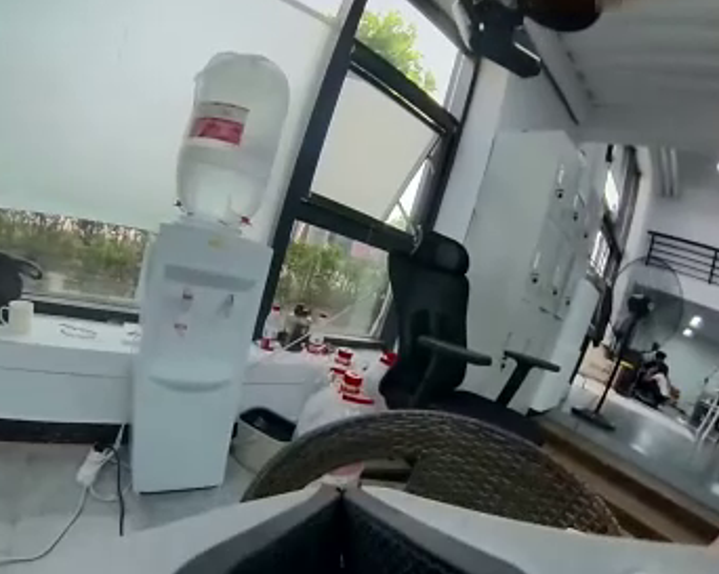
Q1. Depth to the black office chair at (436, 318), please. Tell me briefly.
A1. Maybe 1.351 meters.

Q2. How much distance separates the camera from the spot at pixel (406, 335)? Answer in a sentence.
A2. It's 1.205 meters away.

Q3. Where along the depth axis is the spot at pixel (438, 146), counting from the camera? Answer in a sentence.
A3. It's about 1.980 meters away.

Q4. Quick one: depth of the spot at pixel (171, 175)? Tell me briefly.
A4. Close to 1.165 meters.

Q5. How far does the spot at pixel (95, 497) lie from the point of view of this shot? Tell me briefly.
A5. 0.636 meters, roughly.

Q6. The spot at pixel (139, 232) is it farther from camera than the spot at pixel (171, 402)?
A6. Yes

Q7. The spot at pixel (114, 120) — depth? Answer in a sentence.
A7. The spot at pixel (114, 120) sits about 0.977 meters away.

